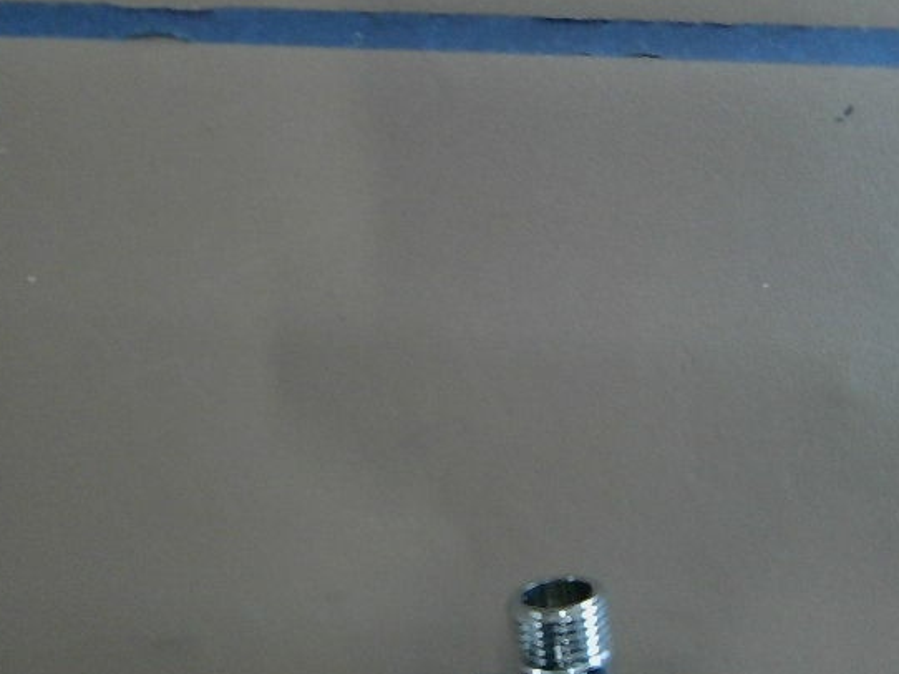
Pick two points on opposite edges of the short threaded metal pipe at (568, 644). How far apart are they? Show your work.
Real size ≈ 2.0 cm
Edges: (519, 651), (608, 640)
Size in pixels = √((608 − 519)² + (651 − 640)²) = 90 px
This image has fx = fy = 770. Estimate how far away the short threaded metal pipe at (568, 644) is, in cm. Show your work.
Depth = focal length × real size ÷ size in pixels = 770 × 2.0 ÷ 90 = 17.1 cm
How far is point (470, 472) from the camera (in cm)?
20.4
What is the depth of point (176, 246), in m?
0.21
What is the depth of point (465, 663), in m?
0.20
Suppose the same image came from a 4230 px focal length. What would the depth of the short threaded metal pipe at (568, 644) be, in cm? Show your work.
Depth = focal length × real size ÷ size in pixels = 4230 × 2.0 ÷ 90 = 94.0 cm
